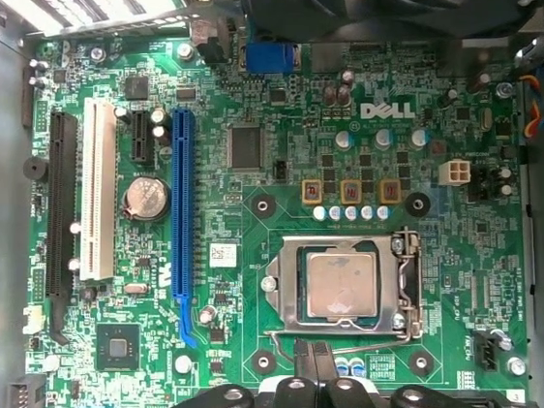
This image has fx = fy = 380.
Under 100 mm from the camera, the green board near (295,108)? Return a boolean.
False
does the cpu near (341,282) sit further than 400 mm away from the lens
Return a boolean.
False
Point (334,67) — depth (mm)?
~184 mm
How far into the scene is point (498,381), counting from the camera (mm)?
~173 mm
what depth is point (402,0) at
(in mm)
~133 mm
